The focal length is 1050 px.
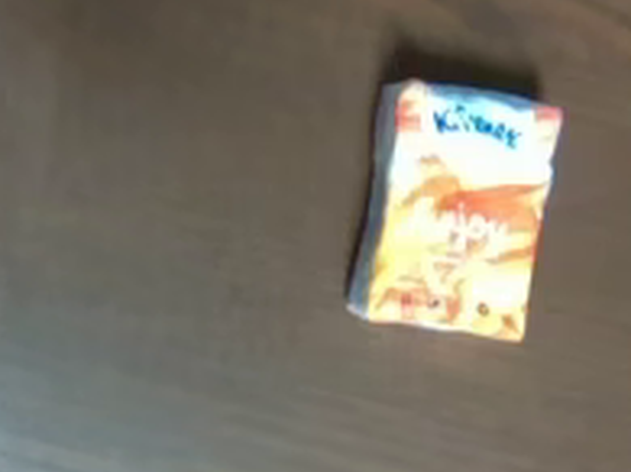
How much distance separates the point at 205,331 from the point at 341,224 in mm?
55

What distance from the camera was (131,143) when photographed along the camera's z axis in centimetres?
32.6

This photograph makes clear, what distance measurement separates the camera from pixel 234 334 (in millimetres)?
334

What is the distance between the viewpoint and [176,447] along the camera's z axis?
12.99 inches

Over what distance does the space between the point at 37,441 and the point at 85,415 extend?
0.017 m

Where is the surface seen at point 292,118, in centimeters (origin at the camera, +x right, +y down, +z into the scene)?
(-0.8, -3.6, 33.8)

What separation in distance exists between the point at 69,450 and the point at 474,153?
154 mm

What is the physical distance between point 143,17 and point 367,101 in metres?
0.075

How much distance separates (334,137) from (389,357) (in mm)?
73

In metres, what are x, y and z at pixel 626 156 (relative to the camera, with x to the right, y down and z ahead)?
(0.103, -0.025, 0.367)

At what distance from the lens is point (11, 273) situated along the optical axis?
317 mm

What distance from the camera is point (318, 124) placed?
1.116ft

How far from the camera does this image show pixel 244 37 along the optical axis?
33.4 cm

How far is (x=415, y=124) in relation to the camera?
317 millimetres

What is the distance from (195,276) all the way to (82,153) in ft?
0.169

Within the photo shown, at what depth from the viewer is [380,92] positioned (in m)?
0.345

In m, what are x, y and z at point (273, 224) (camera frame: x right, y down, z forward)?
(-0.014, -0.003, 0.337)

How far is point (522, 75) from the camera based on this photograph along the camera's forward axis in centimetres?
35.7
